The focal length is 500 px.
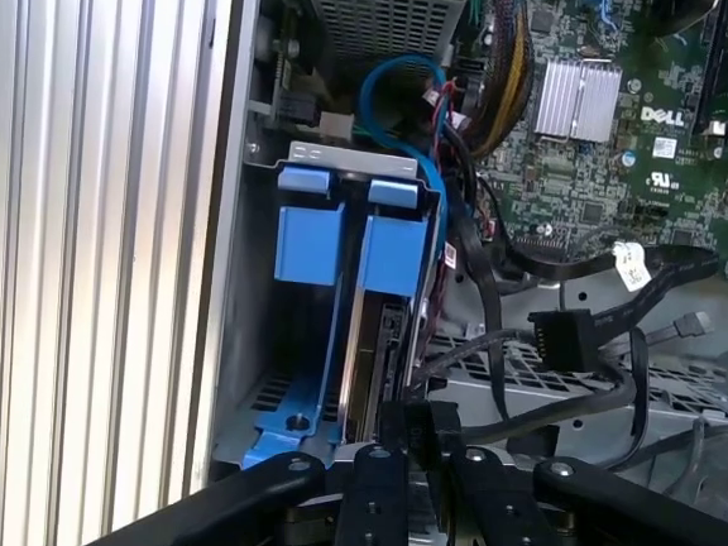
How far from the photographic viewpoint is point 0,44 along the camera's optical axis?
323 millimetres

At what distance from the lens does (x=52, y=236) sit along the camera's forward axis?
1.116 feet

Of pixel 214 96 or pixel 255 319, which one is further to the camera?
pixel 214 96

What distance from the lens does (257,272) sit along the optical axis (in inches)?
8.49

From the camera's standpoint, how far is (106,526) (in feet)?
1.219

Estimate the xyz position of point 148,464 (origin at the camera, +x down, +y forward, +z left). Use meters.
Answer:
(0.138, 0.362, 0.155)

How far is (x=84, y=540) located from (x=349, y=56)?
0.387 meters

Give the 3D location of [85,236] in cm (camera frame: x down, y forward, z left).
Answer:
(-2.4, 33.9, 18.8)

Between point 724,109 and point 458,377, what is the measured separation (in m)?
0.211

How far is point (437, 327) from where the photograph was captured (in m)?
0.326

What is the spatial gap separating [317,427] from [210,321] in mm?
72

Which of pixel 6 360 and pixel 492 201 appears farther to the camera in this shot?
pixel 6 360

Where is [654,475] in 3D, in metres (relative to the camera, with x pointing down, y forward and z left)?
(0.096, 0.231, -0.137)

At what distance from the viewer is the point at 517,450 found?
24.1 cm

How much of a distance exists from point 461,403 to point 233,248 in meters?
0.134

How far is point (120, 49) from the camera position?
31.9 centimetres

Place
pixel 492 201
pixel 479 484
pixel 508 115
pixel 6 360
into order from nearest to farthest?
pixel 479 484, pixel 508 115, pixel 492 201, pixel 6 360

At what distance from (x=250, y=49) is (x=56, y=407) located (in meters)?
0.319

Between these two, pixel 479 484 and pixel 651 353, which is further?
pixel 651 353

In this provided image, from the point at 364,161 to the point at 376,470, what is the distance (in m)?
0.104

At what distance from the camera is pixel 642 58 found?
0.286 m

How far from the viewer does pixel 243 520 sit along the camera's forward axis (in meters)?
0.092

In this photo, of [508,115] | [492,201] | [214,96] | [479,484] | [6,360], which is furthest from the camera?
[6,360]
